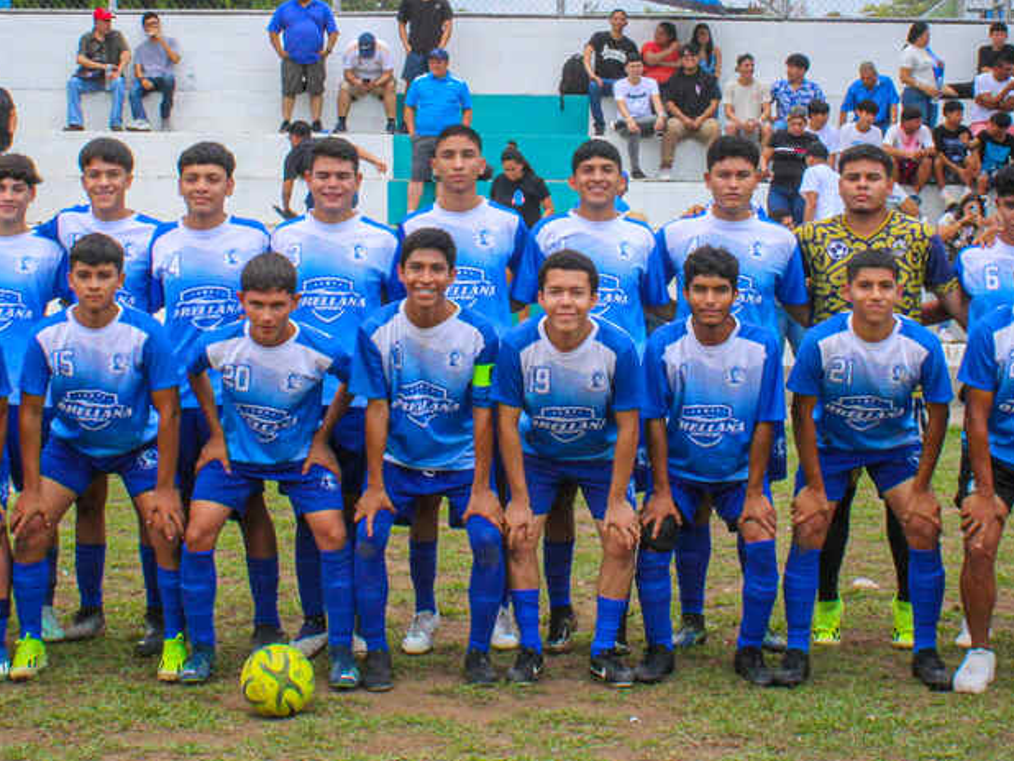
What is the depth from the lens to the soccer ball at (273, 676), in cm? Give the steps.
Edge pixels: (238, 680), (315, 680)
Actual span across the view: about 30.2 cm
Apparent span = 315 - 238 = 77 px
Focal length: about 1510 px
Distance = focal length * actual span / apparent span = 1510 * 30.2 / 77 = 592.2 cm
